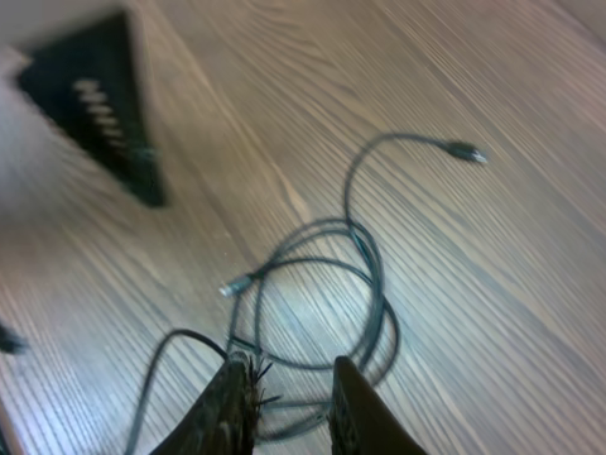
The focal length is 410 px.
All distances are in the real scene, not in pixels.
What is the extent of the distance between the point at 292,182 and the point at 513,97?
0.257 meters

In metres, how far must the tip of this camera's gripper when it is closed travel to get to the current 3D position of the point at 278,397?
0.315

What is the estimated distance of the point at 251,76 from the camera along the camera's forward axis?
1.541 feet

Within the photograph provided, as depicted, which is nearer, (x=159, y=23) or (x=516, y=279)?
(x=516, y=279)

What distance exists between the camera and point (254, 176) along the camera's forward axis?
17.29 inches

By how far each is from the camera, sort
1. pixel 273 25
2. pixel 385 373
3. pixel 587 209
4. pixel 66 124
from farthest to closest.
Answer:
pixel 273 25
pixel 587 209
pixel 385 373
pixel 66 124

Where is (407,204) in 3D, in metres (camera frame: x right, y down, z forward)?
(0.107, -0.024, 0.421)

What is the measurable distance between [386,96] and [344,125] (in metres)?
0.059

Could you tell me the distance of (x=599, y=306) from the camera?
1.261 feet

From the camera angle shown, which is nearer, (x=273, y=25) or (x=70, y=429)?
(x=70, y=429)

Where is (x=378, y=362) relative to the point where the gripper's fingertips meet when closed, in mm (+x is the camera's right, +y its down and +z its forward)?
(71, 92, 290)

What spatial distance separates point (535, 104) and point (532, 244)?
0.511 ft

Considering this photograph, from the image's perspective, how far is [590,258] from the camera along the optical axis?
1.298 feet

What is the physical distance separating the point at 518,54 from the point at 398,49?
0.133 meters

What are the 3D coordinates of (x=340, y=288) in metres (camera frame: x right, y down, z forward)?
(0.037, 0.060, 0.404)

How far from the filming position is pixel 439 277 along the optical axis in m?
0.400

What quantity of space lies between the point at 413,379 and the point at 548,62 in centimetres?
37.1

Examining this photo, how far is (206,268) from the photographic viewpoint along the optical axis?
41.8 centimetres

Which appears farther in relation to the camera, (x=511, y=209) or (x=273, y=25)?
(x=273, y=25)

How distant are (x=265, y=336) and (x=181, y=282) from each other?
10.3 cm

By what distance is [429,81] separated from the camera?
453mm

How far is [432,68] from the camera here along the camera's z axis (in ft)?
1.500

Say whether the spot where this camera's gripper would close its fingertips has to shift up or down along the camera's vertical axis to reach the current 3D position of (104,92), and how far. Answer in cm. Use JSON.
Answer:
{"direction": "up", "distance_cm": 8.4}

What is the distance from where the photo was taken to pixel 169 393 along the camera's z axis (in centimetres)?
39.0

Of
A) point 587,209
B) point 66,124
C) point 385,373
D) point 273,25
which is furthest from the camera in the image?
point 273,25

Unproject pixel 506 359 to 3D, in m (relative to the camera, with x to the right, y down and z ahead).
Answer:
(0.188, 0.122, 0.378)

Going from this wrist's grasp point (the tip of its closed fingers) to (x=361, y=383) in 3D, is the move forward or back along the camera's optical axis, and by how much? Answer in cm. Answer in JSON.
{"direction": "back", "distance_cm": 1.7}
